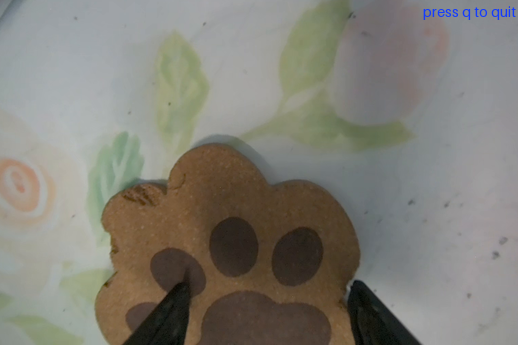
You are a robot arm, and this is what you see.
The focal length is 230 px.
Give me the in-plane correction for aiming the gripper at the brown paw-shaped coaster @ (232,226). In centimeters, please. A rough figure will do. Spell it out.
Left by one centimetre / up by two centimetres.

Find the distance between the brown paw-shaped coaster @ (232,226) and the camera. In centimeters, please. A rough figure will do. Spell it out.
Ten centimetres.

